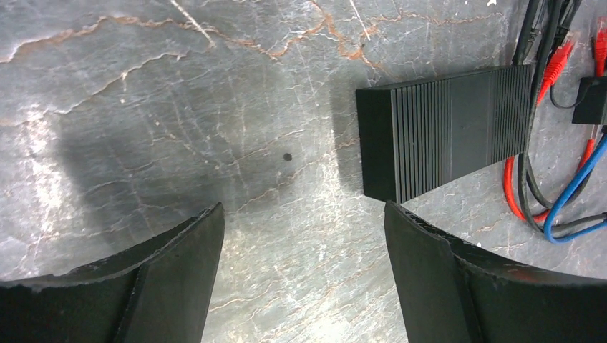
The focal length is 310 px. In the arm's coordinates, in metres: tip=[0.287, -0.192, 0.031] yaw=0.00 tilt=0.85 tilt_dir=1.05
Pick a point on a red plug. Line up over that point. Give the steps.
Red plug: pixel (557, 63)
Going straight down, the gripper lands at: (283, 200)
Error right in the image ≈ 0.234 m
Error up in the image ≈ 0.087 m
Image right, in the arm's axes = (cos(yaw), sin(yaw)) = (cos(0.00), sin(0.00)) = (1.000, 0.000)
Image up, in the arm's axes = (-sin(yaw), cos(yaw)) = (0.000, 1.000)
Move = error right × image right + error up × image up = 0.234 × (1.000, 0.000) + 0.087 × (0.000, 1.000) = (0.234, 0.087) m
Target = tip + move = (0.287, -0.192) + (0.234, 0.087) = (0.521, -0.105) m
Distance to move = √(0.234² + 0.087²) = 0.250 m
Lined up already (within 0.02 m)? 0.250 ≥ 0.02, so no
